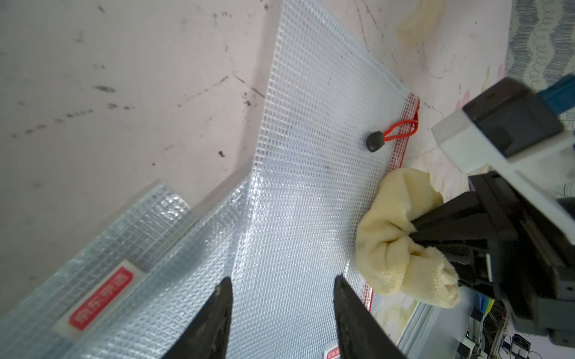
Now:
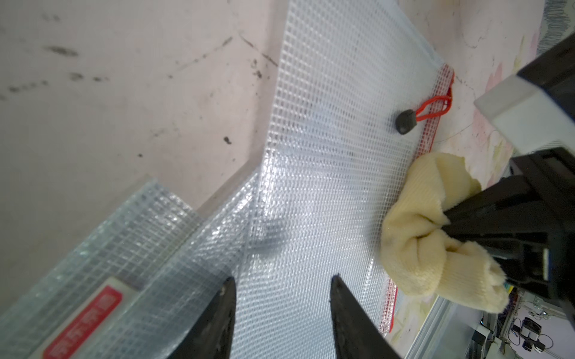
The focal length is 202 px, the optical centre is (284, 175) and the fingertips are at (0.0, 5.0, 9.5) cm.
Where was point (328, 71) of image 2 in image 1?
[305, 100]
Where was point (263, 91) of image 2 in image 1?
[251, 116]
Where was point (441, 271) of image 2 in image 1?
[404, 271]
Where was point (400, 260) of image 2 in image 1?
[370, 261]
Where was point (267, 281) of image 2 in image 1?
[253, 275]
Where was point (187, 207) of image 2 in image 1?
[187, 206]
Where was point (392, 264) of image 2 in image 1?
[364, 265]
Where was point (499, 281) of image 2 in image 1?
[452, 281]
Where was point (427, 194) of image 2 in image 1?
[394, 204]
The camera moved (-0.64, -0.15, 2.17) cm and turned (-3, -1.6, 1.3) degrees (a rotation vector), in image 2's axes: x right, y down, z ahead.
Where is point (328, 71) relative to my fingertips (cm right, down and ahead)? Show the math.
Same point in image 1: (305, 100)
Lens distortion: small
With the camera's turn undone = (305, 100) rotated by (3, 1.6, -1.3) degrees = (309, 87)
Disparity in x = 309 - 328 = -19 px
Pixels from centre = 309 - 284 = 25 px
Depth = (focal length · move right - pixels from centre · move ahead) / disparity = (202 · (-0.64) - 25 · 2.17) / (-19) = (-129.28 - 54.25) / (-19) = -183.53 / (-19) = 9.7 cm
Right of the camera ≈ 2.1 cm
Down from the camera ≈ -4.7 cm
Offset = (right, down, depth) - fingertips = (2.1, -4.7, 9.7) - (0.0, 5.0, 9.5) = (2.1, -9.7, 0.2) cm
If I closed now, would that point be between the fingertips? no
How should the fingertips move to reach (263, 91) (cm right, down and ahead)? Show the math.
Same point in image 1: (251, 116)
Lens distortion: small
With the camera's turn undone = (251, 116) rotated by (3, 1.6, -1.3) degrees = (255, 105)
Disparity in y = 105 - 91 = 14 px
Pixels from centre = 105 - 175 = -70 px
Depth = (focal length · move down - pixels from centre · move ahead) / disparity = (202 · (-0.15) - (-70) · 2.17) / 14 = (-30.3 - (-151.9)) / 14 = 121.6 / 14 = 8.7 cm
Right of the camera ≈ -0.9 cm
Down from the camera ≈ -3.4 cm
Offset = (right, down, depth) - fingertips = (-0.9, -3.4, 8.7) - (0.0, 5.0, 9.5) = (-0.9, -8.4, -0.8) cm
If I closed now, would that point be between the fingertips? no
